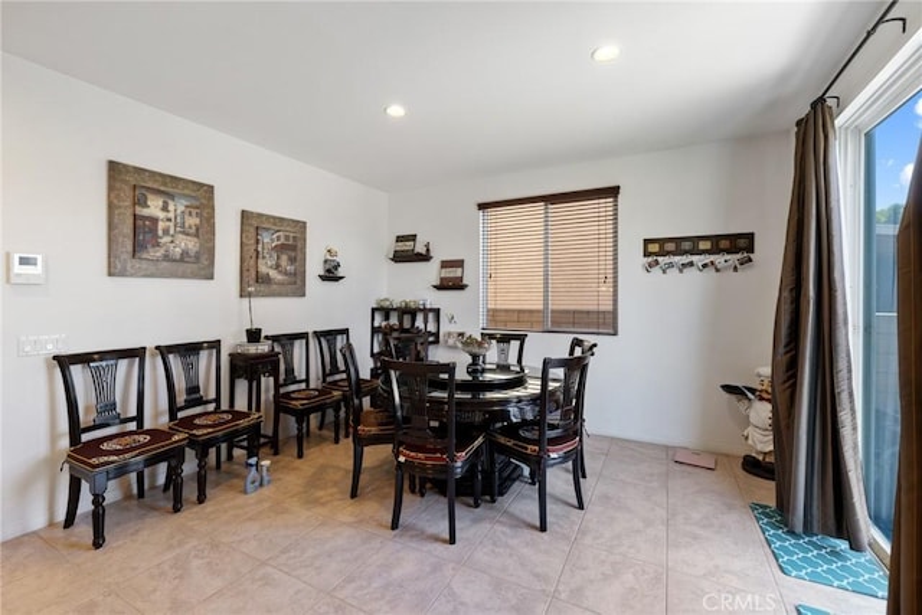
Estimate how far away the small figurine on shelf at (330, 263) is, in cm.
434.2
